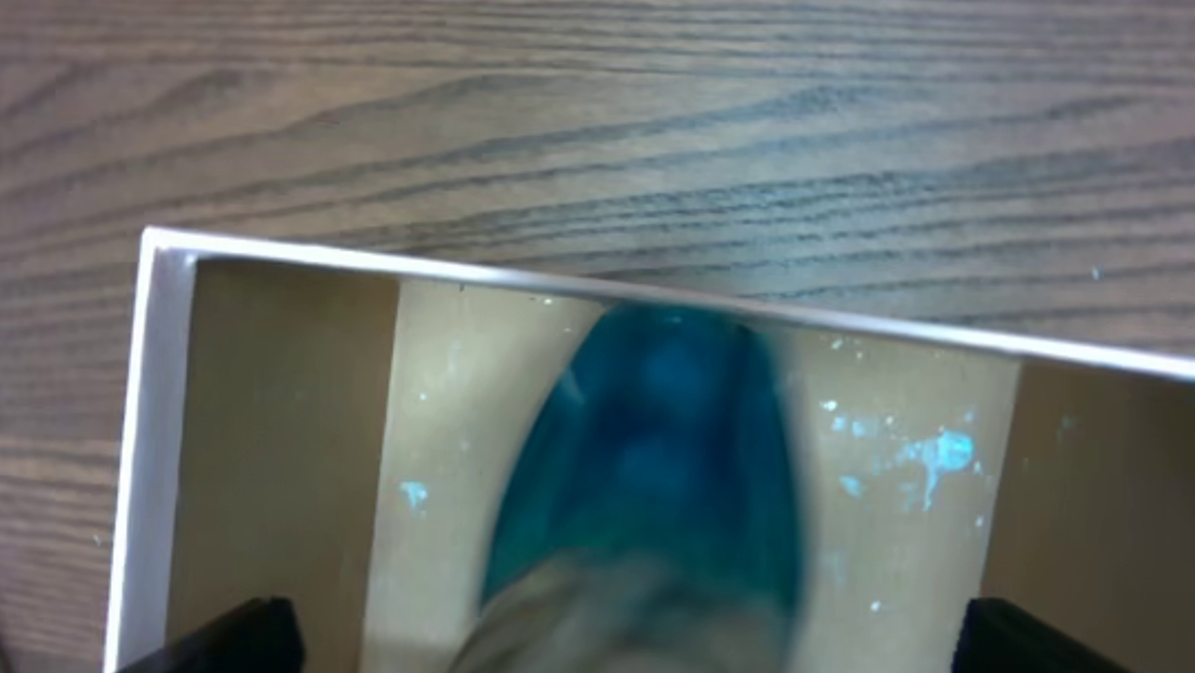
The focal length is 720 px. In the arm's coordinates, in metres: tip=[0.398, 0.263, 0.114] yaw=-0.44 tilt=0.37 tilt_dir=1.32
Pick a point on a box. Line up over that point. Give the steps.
Box: at (345, 369)
Going straight down, the gripper lands at: (648, 465)
Gap right in the image ≈ -0.078 m
Gap up in the image ≈ 0.029 m
Image right, in the arm's axes = (cos(yaw), sin(yaw)) = (cos(-0.44), sin(-0.44)) = (0.905, -0.426)
Image up, in the arm's axes = (-sin(yaw), cos(yaw)) = (0.426, 0.905)
Move = gap right * image right + gap up * image up = -0.078 * (0.905, -0.426) + 0.029 * (0.426, 0.905) = (-0.058, 0.059) m
New position = tip + move = (0.398, 0.263) + (-0.058, 0.059) = (0.340, 0.322) m
Length of the move = sqrt((-0.058)^2 + 0.059^2) = 0.083 m
Lined up before the move (within 0.02 m)? 0.083 >= 0.02, so no
